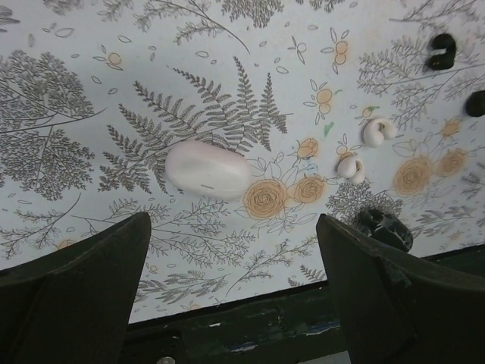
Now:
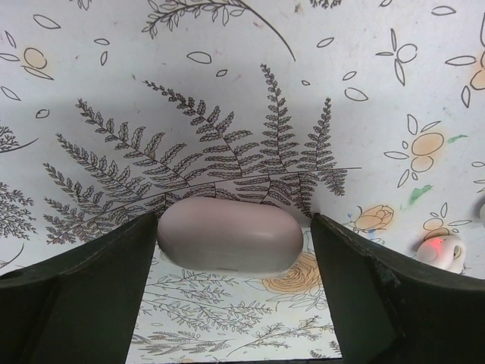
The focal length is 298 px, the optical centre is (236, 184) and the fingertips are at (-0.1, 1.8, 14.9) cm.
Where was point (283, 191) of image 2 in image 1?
[252, 133]
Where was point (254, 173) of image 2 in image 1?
[234, 121]
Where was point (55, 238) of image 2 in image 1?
[104, 186]
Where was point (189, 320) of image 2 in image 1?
[196, 256]
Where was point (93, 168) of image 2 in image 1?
[138, 126]
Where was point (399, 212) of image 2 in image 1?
[321, 143]
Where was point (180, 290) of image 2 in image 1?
[190, 226]
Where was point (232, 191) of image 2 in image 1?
[222, 135]
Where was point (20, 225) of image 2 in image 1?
[82, 177]
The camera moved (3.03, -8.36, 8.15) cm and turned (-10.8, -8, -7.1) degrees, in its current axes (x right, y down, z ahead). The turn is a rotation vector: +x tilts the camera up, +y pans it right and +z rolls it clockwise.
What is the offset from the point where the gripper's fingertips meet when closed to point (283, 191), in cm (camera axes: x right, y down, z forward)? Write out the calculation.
Match in image 1: (252, 133)
Lens distortion: small
With the camera's turn undone = (252, 133) rotated by (10.8, 8, 7.1) degrees = (307, 76)
Shift in y = 76 − 191 = -115 px
Pixels from centre = 76 − 184 = -108 px
Depth = (focal length × move down − pixels from centre × move ahead) ÷ shift = (298 × (-8.36) − (-108) × 8.15) ÷ (-115) = (-2491.28 − (-880.2)) ÷ (-115) = -1611.08 ÷ (-115) = 14.0 cm
Right of the camera = (x − centre x) × depth ÷ focal length = (283 − 236) × 14.0 ÷ 298 = 2.2 cm
Down from the camera = (y − centre y) × depth ÷ focal length = (191 − 184) × 14.0 ÷ 298 = 0.3 cm
Offset = (right, down, depth) − fingertips = (2.2, 0.3, 14.0) − (-0.1, 1.8, 14.9) = (2.3, -1.5, -0.9) cm
Between the fingers? maybe
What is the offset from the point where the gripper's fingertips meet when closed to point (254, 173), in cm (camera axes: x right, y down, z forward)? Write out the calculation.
Match in image 1: (234, 121)
Lens distortion: small
With the camera's turn undone = (234, 121) rotated by (10.8, 8, 7.1) degrees = (289, 61)
Shift in y = 61 − 173 = -112 px
Pixels from centre = 61 − 184 = -123 px
Depth = (focal length × move down − pixels from centre × move ahead) ÷ shift = (298 × (-8.36) − (-123) × 8.15) ÷ (-112) = (-2491.28 − (-1002.45)) ÷ (-112) = -1488.83 ÷ (-112) = 13.3 cm
Right of the camera = (x − centre x) × depth ÷ focal length = (254 − 236) × 13.3 ÷ 298 = 0.8 cm
Down from the camera = (y − centre y) × depth ÷ focal length = (173 − 184) × 13.3 ÷ 298 = -0.5 cm
Offset = (right, down, depth) − fingertips = (0.8, -0.5, 13.3) − (-0.1, 1.8, 14.9) = (0.9, -2.3, -1.6) cm
Between the fingers? no
